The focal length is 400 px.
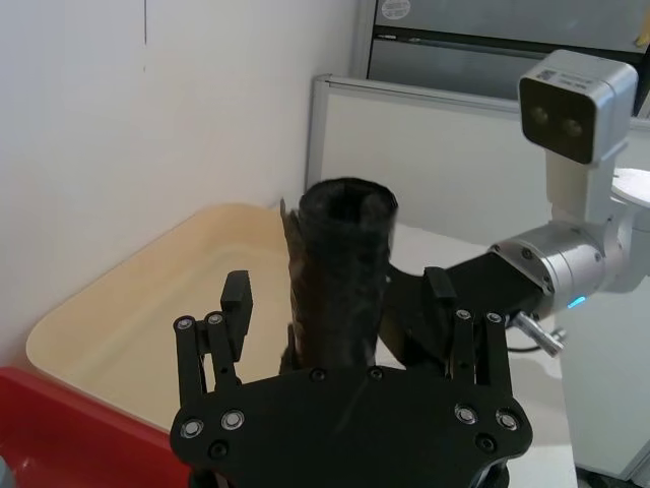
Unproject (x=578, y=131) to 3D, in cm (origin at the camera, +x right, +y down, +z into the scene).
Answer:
(11.9, -5.3, 18.5)

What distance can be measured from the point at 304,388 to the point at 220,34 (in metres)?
0.514

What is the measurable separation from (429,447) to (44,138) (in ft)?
1.277

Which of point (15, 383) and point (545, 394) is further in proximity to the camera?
point (545, 394)

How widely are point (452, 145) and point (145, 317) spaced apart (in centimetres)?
63.8

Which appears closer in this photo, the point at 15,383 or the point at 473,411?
the point at 473,411

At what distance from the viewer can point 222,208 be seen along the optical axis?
61.6cm

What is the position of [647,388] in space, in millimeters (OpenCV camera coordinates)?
(759, 337, 929)

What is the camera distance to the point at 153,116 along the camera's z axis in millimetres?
450

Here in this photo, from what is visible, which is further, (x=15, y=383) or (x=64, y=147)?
(x=64, y=147)

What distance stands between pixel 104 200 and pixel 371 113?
22.08 inches

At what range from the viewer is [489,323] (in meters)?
0.148

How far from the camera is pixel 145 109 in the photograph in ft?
1.429

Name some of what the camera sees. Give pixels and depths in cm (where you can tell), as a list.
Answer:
- cream tray (153,291): 52.6 cm
- red bin (56,426): 33.2 cm
- garbage bag (339,244)

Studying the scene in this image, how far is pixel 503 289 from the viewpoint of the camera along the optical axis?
0.766 ft

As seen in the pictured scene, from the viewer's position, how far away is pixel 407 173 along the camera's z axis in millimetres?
849

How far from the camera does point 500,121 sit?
75.7 centimetres

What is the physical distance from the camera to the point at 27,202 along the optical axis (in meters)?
0.345
